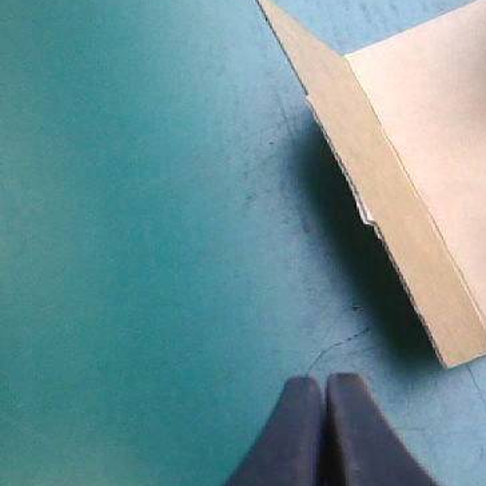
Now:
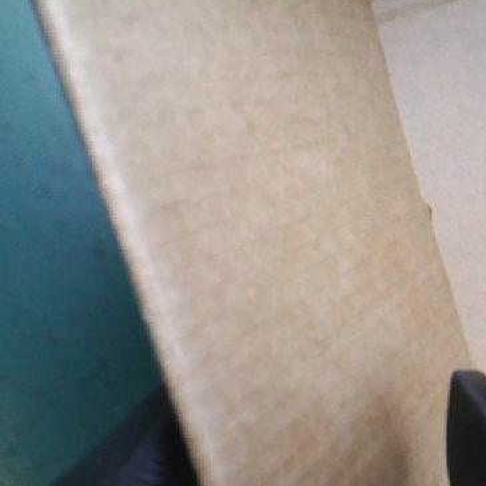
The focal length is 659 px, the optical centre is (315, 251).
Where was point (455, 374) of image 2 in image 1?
on the gripper
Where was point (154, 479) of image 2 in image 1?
on the gripper
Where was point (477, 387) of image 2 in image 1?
on the gripper
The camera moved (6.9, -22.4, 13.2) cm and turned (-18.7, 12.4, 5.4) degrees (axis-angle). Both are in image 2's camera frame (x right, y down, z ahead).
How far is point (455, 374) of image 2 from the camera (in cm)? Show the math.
In image 1: it moves with the camera, so can't triangulate
Depth by eye ≈ 11.5 cm
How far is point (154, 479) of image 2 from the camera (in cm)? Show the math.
In image 1: it moves with the camera, so can't triangulate
Depth by eye ≈ 9.2 cm
